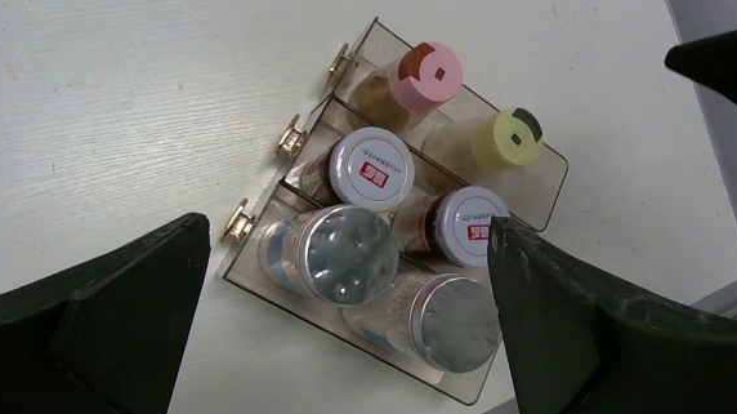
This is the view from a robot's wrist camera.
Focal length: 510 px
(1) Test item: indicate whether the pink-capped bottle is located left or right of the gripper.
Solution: right
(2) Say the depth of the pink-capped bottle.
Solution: 37.7 cm
